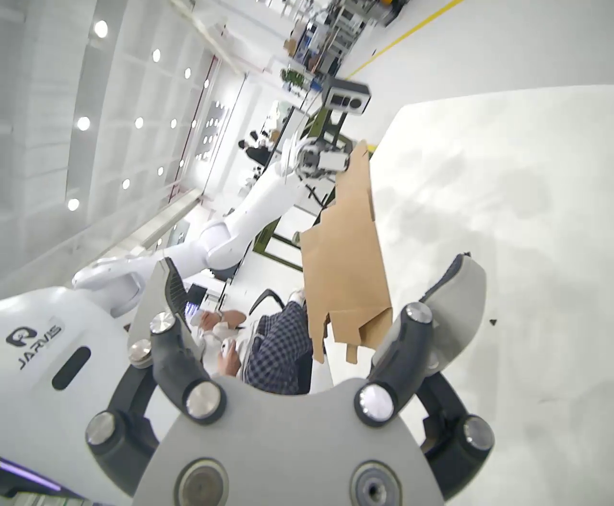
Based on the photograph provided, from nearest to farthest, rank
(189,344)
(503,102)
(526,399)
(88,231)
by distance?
1. (189,344)
2. (526,399)
3. (503,102)
4. (88,231)

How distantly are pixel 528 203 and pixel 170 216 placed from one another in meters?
6.510

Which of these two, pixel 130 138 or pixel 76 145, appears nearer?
pixel 76 145

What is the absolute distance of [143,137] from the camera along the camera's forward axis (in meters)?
4.536

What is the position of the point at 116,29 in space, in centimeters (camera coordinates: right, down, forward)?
(-290.7, -325.4, 304.4)

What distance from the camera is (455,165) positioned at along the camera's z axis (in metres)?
0.377

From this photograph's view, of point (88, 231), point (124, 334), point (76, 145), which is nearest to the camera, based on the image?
point (124, 334)

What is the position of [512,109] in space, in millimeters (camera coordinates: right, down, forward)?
(300, -197, 312)

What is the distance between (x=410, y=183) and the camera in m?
0.469

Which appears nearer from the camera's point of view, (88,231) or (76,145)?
(76,145)

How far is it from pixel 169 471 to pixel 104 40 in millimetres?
5202

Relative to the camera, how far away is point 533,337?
208 mm

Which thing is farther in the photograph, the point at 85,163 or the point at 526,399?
the point at 85,163

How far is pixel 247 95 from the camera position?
5.382 meters

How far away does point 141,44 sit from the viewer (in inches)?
138.98

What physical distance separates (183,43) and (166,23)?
59.2cm

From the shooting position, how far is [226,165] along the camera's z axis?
6.018m

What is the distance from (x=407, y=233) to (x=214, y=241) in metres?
0.454

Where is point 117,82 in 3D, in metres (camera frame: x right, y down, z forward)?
(-3.146, -2.668, 3.465)

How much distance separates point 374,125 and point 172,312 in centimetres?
225.1

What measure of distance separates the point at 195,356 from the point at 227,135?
662.1cm

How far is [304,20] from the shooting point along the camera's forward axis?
3427 millimetres

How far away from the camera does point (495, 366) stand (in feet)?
0.745
